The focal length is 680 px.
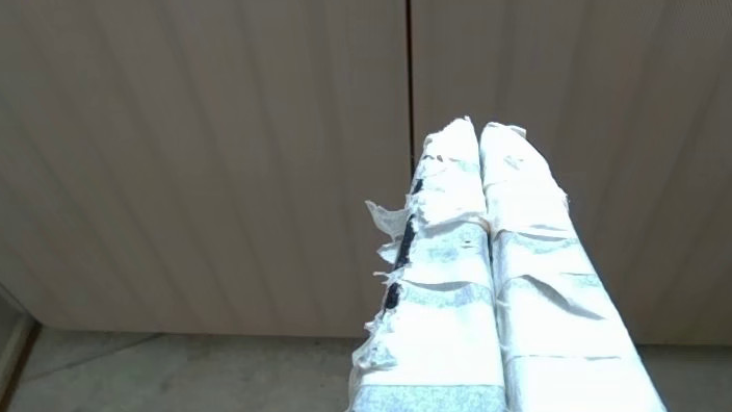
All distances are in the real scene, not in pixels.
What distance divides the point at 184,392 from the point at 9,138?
380 millimetres

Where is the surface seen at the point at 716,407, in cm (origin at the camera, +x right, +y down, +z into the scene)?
(38.9, 22.3, 71.9)

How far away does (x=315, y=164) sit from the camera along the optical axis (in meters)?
0.502

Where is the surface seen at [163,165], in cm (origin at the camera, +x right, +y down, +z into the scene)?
(-14.9, -3.0, 51.9)

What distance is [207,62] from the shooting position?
0.428 m

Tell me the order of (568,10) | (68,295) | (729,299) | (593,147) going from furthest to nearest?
(68,295) → (729,299) → (593,147) → (568,10)

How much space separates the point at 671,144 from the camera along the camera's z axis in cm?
45.4

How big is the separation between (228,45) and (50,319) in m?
0.491

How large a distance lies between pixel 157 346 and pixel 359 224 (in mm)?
378

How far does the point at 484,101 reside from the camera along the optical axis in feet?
1.427

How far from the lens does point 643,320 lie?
0.676m

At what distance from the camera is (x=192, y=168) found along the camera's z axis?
51.6cm

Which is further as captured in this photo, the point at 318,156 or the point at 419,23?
the point at 318,156

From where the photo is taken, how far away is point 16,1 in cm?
40.2

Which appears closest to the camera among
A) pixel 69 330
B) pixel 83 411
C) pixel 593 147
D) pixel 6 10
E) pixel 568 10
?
pixel 568 10

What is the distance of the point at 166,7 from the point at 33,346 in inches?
23.11

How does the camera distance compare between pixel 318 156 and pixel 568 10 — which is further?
pixel 318 156

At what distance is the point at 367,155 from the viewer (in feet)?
1.603

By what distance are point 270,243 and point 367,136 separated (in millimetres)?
172

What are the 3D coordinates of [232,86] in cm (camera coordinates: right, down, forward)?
(-8.5, -7.7, 44.3)

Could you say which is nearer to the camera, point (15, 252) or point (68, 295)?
point (15, 252)

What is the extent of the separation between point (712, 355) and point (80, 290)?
692 mm

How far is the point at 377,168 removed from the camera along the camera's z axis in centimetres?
49.9
